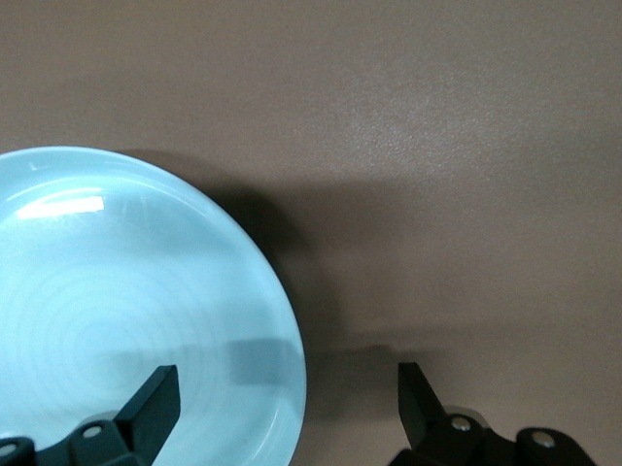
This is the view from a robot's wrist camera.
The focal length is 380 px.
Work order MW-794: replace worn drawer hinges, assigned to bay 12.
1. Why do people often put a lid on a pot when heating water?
A lid keeps the heat in, so the water boils sooner.
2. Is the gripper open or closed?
The gripper is open, with its two fingers apart.
3. Give the depth of the plate @ (127, 311) relative to the camera. (in inches) Answer in JSON.
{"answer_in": 7}
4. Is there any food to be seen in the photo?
No, none
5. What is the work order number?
The work order number is MW-794.
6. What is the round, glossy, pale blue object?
A plate
